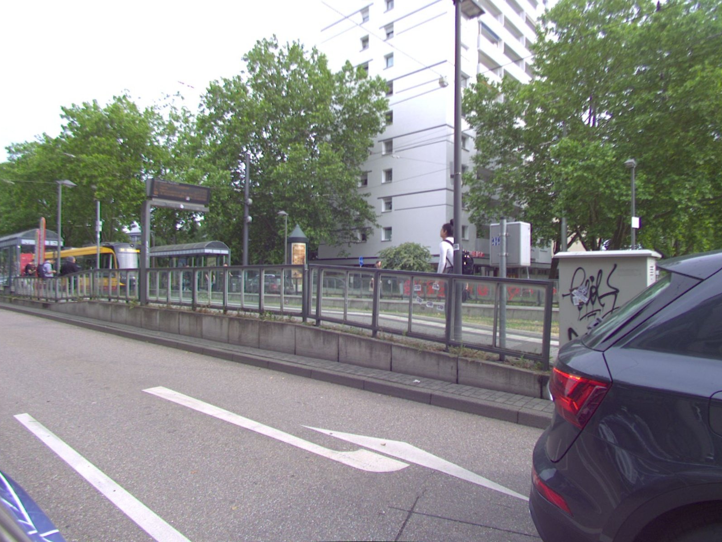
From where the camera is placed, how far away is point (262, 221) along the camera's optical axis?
42.9 m

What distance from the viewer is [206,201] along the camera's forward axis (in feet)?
41.8

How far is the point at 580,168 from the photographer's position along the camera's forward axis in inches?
955

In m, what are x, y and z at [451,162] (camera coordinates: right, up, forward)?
(1.16, 1.34, 5.73)

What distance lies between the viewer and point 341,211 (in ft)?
157

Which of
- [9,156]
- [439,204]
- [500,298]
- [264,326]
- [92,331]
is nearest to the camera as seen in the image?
[500,298]

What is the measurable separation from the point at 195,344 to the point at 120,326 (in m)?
4.39

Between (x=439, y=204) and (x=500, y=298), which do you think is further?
(x=439, y=204)

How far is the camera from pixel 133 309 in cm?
1153

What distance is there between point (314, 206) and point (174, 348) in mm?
28965

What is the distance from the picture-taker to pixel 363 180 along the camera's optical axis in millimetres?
46245

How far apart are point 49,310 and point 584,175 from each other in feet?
82.7

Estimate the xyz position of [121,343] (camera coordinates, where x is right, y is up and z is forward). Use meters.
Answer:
(-5.30, -1.56, 10.07)

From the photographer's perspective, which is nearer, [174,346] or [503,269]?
[503,269]

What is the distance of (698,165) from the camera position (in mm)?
28768

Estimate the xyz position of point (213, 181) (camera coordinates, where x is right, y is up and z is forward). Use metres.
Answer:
(-11.51, 6.80, 35.50)

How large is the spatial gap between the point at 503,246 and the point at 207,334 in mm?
6345

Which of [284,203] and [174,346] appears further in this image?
[284,203]

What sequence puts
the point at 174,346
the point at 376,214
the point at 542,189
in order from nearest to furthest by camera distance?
the point at 174,346 → the point at 542,189 → the point at 376,214

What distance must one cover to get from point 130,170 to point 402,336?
4259 centimetres

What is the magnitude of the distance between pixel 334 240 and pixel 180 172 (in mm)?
16564

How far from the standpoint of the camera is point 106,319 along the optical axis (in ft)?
42.1

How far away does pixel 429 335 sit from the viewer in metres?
5.73
